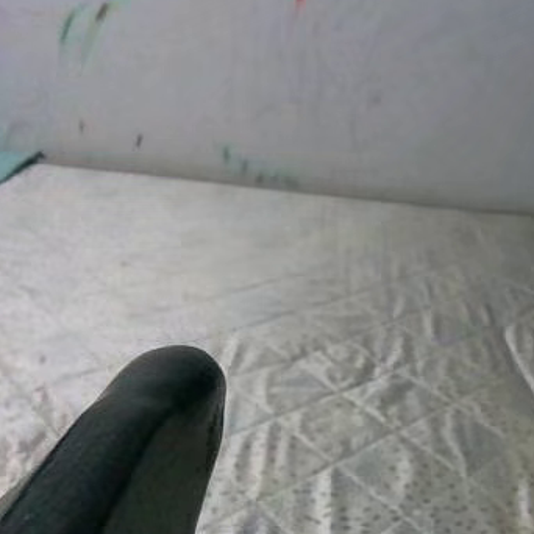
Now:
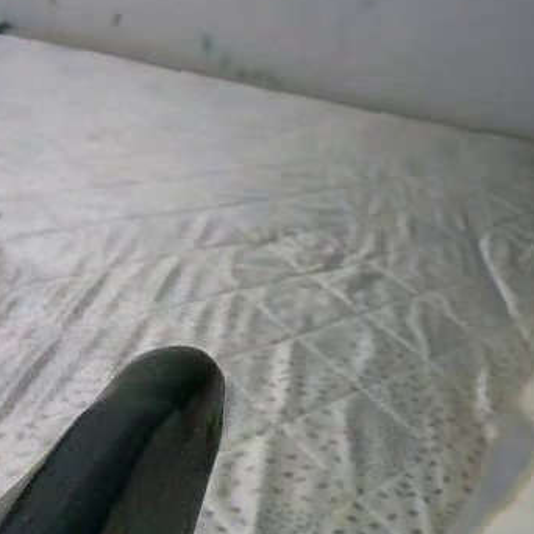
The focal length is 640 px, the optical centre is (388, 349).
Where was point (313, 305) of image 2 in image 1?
[348, 426]
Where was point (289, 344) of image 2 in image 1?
[329, 472]
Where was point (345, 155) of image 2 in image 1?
[366, 254]
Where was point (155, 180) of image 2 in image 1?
[186, 303]
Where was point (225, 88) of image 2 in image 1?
[245, 194]
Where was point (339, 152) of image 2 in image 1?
[359, 251]
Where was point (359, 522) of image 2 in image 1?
out of view
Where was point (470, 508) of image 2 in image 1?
out of view
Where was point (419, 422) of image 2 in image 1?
out of view
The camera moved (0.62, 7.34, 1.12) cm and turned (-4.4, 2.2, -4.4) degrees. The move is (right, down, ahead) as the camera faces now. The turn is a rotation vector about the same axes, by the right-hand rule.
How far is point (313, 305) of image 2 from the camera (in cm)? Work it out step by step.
Match in image 1: (348, 426)
Lens distortion: small
Corrected for the turn = (348, 426) rotated by (4.4, -2.2, 4.4) degrees = (320, 372)
Parallax in y = 372 − 305 = 67 px
Pixels from centre = 372 − 349 = 23 px
Depth = (focal length × move down − pixels from centre × move ahead) ÷ parallax = (640 × 7.34 − 23 × 1.12) ÷ 67 = (4697.6 − 25.76) ÷ 67 = 4671.84 ÷ 67 = 69.7 cm
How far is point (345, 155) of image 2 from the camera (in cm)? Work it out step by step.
Match in image 1: (366, 254)
Lens distortion: small
Corrected for the turn = (366, 254) rotated by (4.4, -2.2, 4.4) degrees = (350, 201)
Parallax in y = 201 − 155 = 46 px
Pixels from centre = 201 − 349 = -148 px
Depth = (focal length × move down − pixels from centre × move ahead) ÷ parallax = (640 × 7.34 − (-148) × 1.12) ÷ 46 = (4697.6 − (-165.76)) ÷ 46 = 4863.36 ÷ 46 = 105.7 cm
